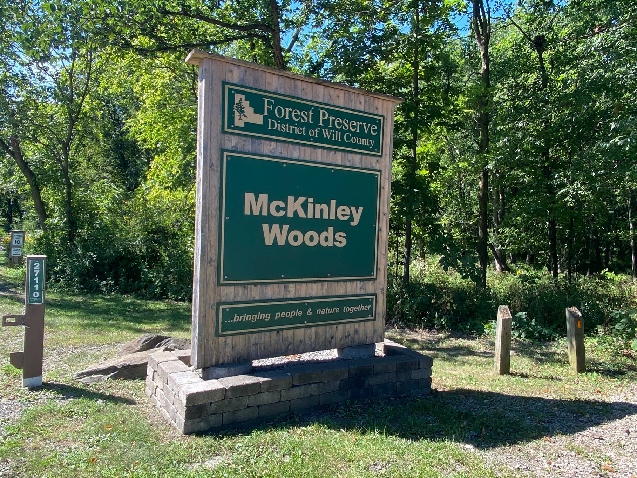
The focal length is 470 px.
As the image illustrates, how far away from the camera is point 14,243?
1144cm

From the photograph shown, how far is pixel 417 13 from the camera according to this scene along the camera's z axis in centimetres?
1039

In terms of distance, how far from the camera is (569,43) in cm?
1369

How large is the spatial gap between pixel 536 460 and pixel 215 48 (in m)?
15.4

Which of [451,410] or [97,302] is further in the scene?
[97,302]

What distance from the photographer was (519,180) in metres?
14.2

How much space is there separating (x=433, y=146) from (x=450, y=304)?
385 inches

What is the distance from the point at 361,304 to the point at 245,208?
1.85 metres

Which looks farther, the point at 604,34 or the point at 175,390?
the point at 604,34

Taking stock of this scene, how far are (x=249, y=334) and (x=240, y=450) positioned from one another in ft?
3.93

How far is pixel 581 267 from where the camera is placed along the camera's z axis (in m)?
28.4

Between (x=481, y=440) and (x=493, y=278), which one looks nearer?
(x=481, y=440)

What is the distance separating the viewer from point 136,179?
101ft

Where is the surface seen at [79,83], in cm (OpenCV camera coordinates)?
(-864, -559, 1719)

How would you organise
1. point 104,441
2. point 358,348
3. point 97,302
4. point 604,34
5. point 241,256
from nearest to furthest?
point 104,441 → point 241,256 → point 358,348 → point 604,34 → point 97,302

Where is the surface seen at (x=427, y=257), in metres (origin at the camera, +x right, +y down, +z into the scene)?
(3.61, 0.63, 15.70)

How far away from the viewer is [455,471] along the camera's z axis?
357 centimetres

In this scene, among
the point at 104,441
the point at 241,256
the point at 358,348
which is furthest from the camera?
the point at 358,348

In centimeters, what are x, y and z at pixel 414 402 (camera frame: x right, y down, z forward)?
(104, 178, 515)

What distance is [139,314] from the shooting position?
1117cm

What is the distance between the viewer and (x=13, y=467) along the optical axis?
347cm

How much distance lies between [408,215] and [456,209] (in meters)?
13.7

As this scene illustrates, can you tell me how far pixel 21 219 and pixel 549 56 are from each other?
4337 cm
